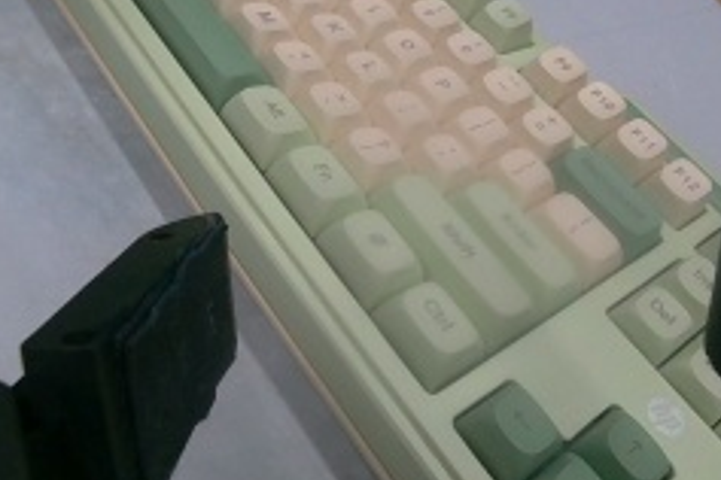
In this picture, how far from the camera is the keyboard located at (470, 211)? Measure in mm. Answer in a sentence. Looking through the camera, the keyboard located at (470, 211) is about 176 mm away.
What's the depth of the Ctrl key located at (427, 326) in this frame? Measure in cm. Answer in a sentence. In camera coordinates, the Ctrl key located at (427, 326) has a depth of 14.7 cm.
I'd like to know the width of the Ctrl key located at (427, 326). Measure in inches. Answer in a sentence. The Ctrl key located at (427, 326) measures 0.7 in across.
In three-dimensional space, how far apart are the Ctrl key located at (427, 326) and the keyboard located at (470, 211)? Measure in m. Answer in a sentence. Measured in 3D, the distance from the Ctrl key located at (427, 326) to the keyboard located at (470, 211) is 0.041 m.
